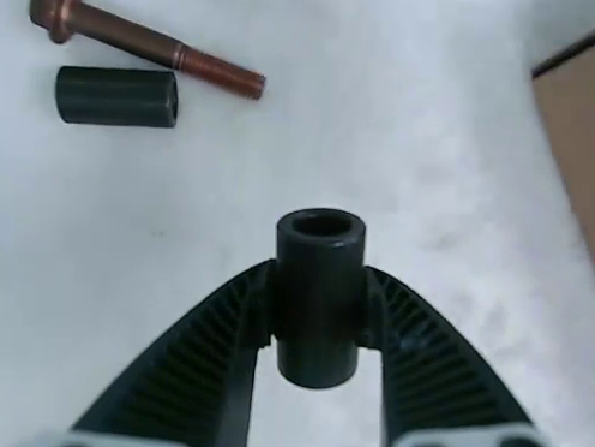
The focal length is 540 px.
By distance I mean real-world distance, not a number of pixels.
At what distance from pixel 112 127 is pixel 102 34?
30mm

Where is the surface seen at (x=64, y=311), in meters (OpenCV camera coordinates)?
(-0.077, 0.029, 0.186)

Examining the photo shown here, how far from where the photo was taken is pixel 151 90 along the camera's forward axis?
17.5cm

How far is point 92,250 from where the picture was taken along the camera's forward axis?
18.8 cm

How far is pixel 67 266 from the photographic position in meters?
0.187

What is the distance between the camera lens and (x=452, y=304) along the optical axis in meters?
0.192

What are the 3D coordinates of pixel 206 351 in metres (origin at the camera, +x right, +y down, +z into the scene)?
(-0.017, 0.024, 0.105)

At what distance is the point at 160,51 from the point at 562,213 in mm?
154

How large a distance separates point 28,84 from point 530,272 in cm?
18.6

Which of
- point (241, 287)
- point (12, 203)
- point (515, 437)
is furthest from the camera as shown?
point (12, 203)

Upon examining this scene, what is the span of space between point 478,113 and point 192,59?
103 millimetres

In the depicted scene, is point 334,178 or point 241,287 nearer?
point 241,287

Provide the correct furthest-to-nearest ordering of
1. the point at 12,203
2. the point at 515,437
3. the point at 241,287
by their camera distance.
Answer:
the point at 12,203
the point at 241,287
the point at 515,437

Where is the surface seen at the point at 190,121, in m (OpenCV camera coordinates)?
(-0.037, -0.035, 0.190)

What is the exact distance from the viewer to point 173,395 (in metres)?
0.094

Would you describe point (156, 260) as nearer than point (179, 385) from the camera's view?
No

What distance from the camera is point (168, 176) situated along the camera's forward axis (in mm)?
190

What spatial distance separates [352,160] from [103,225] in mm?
88

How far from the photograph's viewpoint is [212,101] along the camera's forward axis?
190mm

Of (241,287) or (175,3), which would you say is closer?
(241,287)

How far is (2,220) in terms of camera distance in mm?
185

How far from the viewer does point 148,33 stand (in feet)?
0.591

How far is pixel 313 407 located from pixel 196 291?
57 mm
